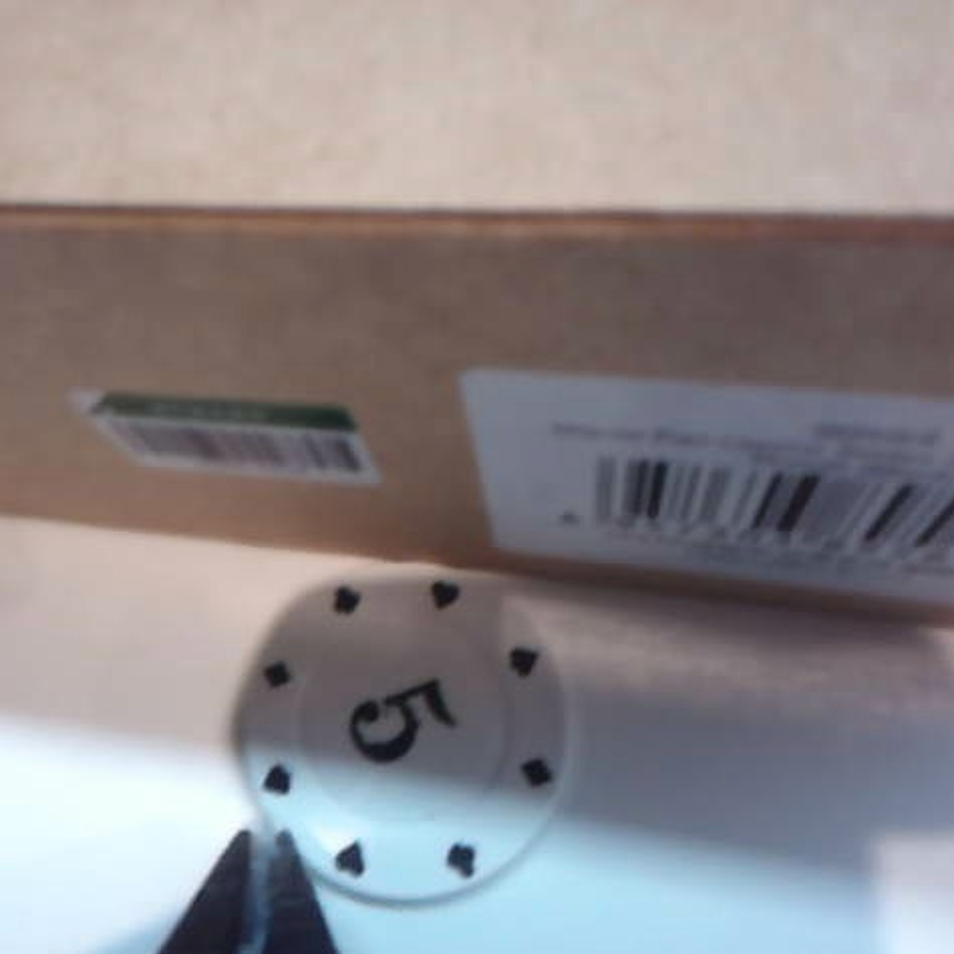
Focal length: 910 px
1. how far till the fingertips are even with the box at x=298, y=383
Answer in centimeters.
0.5 centimeters
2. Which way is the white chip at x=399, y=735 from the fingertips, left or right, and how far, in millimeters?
14 millimeters to the right
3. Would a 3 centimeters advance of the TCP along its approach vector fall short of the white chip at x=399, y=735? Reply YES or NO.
NO
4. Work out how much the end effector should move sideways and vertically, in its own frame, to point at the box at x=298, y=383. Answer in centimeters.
0.5 centimeters to the right, then 5.0 centimeters up
